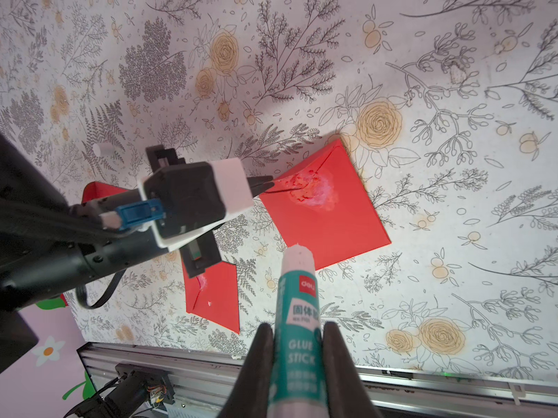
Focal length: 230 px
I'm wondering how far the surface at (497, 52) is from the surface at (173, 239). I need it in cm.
Around 25.0cm.
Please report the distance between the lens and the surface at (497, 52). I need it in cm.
Somewhere near 14.9cm.
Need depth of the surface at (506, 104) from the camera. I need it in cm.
About 15.3cm from the camera.
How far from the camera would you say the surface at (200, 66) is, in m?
I'd estimate 0.281m.
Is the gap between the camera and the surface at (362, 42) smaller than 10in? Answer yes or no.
yes
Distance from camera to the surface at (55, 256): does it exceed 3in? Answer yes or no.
yes
